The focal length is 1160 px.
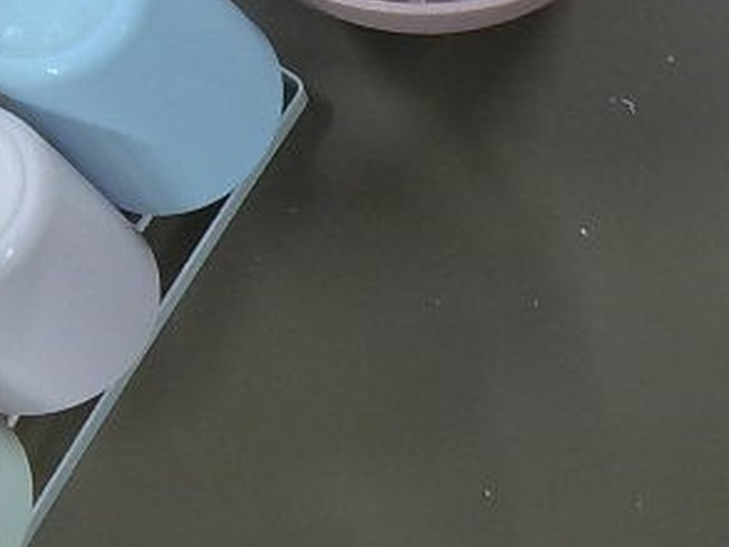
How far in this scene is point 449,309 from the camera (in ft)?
1.50

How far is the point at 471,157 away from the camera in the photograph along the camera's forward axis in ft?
1.52

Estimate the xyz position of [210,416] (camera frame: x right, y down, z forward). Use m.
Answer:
(-0.059, 0.056, 0.457)

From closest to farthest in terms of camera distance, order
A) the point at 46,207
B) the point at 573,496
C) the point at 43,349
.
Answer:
the point at 46,207 → the point at 43,349 → the point at 573,496

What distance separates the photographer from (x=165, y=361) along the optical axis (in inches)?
18.17

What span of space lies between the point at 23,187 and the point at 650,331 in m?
0.24

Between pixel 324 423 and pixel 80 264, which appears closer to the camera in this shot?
pixel 80 264

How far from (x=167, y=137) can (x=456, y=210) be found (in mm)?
148

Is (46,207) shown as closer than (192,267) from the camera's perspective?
Yes

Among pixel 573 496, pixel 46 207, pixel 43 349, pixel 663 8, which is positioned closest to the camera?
pixel 46 207

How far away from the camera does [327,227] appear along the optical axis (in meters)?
0.47

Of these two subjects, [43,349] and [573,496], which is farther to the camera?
[573,496]

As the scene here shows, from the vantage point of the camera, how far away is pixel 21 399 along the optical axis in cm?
35.8

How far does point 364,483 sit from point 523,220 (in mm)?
121

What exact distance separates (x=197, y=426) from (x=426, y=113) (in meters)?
0.15

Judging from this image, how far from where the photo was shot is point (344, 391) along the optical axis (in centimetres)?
45.4

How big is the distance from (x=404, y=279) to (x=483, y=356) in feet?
0.14

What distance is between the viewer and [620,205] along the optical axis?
45.7 centimetres

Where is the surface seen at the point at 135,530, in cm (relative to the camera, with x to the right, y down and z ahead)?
(-8.7, 9.9, 45.2)

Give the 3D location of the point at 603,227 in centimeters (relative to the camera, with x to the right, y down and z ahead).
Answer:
(9.5, -1.9, 45.6)

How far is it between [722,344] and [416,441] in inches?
5.00

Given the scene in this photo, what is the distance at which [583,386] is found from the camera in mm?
447

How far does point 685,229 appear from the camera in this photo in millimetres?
453
